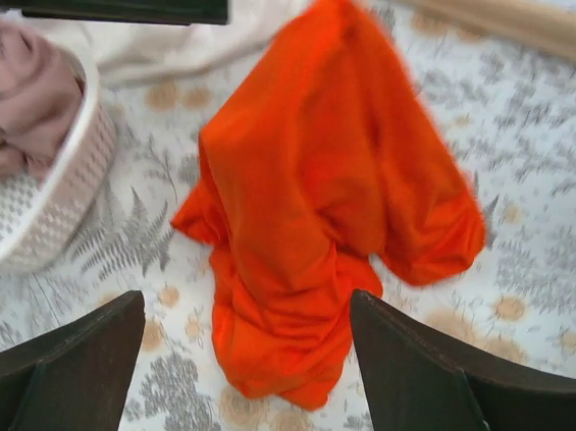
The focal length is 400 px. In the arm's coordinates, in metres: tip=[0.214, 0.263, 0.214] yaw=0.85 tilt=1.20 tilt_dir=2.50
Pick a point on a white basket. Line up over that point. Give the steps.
White basket: pixel (19, 223)
Going straight down, the gripper lands at: (290, 340)
Offset right in the picture ~ -0.206 m
Offset up in the picture ~ 0.088 m
Picture right, in the arm's axes = (cos(yaw), sin(yaw)) = (cos(0.85), sin(0.85)) = (0.660, 0.751)
Picture up, in the arm's axes = (-sin(yaw), cos(yaw)) = (-0.751, 0.660)
Move = offset right * picture right + offset up * picture up = -0.206 * (0.660, 0.751) + 0.088 * (-0.751, 0.660) = (-0.202, -0.097) m
New position = tip + move = (0.214, 0.263) + (-0.202, -0.097) = (0.012, 0.166) m
Distance to move = sqrt((-0.202)**2 + (-0.097)**2) = 0.224 m
Lined up before the move (within 0.02 m)? 0.224 >= 0.02, so no
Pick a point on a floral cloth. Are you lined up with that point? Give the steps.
Floral cloth: pixel (500, 99)
Going straight down, the gripper lands at: (290, 340)
Offset right in the picture ~ 0.196 m
Offset up in the picture ~ 0.218 m
Picture right, in the arm's axes = (cos(yaw), sin(yaw)) = (cos(0.85), sin(0.85)) = (0.660, 0.751)
Picture up, in the arm's axes = (-sin(yaw), cos(yaw)) = (-0.751, 0.660)
Move = offset right * picture right + offset up * picture up = 0.196 * (0.660, 0.751) + 0.218 * (-0.751, 0.660) = (-0.034, 0.291) m
New position = tip + move = (0.214, 0.263) + (-0.034, 0.291) = (0.180, 0.554) m
Distance to move = sqrt((-0.034)**2 + 0.291**2) = 0.293 m
Lined up (within 0.02 m)? 0.293 >= 0.02, so no
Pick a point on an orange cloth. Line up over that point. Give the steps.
Orange cloth: pixel (327, 168)
Going straight down, the gripper lands at: (290, 340)
Offset right in the picture ~ 0.035 m
Offset up in the picture ~ 0.106 m
Picture right, in the arm's axes = (cos(yaw), sin(yaw)) = (cos(0.85), sin(0.85)) = (0.660, 0.751)
Picture up, in the arm's axes = (-sin(yaw), cos(yaw)) = (-0.751, 0.660)
Move = offset right * picture right + offset up * picture up = 0.035 * (0.660, 0.751) + 0.106 * (-0.751, 0.660) = (-0.057, 0.096) m
New position = tip + move = (0.214, 0.263) + (-0.057, 0.096) = (0.157, 0.359) m
Distance to move = sqrt((-0.057)**2 + 0.096**2) = 0.112 m
Lined up before the move (within 0.02 m)? 0.112 >= 0.02, so no
